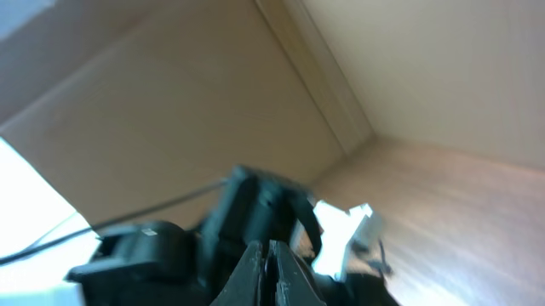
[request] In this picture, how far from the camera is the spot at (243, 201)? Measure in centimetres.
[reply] around 20.2 centimetres
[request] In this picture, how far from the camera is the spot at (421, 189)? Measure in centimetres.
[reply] around 54.6 centimetres
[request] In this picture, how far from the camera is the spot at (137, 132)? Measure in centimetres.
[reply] around 68.3 centimetres
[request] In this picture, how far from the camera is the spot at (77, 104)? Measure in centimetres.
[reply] around 65.0 centimetres
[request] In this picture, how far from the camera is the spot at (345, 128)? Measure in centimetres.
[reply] around 79.0 centimetres
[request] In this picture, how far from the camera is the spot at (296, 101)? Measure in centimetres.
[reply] around 74.5 centimetres
